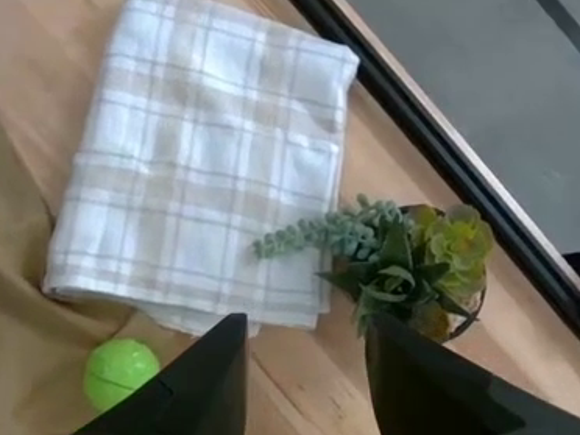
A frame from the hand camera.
Toward which side of the frame must the small potted plant be moved to get to the white checked cloth located at <209, 161>? Say left or right. -> Left
On the screen, to get to the white checked cloth located at <209, 161>, which vertical direction does the small potted plant need to take? -> Up
Does a forward move of 9cm take the gripper's fingertips past the small potted plant? Return a boolean. -> False
